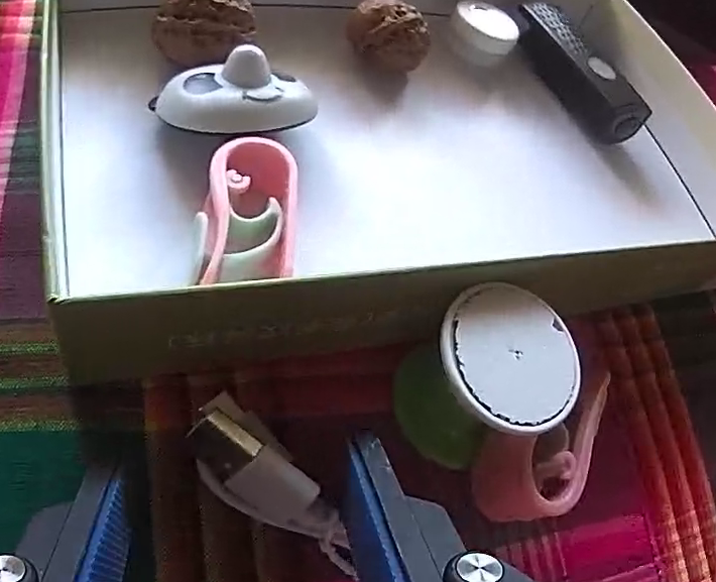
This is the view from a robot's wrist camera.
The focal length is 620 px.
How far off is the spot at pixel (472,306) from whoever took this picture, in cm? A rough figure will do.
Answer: Estimated at 13cm.
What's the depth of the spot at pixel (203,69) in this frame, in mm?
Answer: Somewhere near 167mm.
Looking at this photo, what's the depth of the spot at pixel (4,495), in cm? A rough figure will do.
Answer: 11cm or so.
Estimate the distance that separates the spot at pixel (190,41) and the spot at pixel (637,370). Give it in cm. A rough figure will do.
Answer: Roughly 17cm.
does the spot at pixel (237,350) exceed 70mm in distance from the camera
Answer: yes
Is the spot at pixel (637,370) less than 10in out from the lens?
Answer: yes
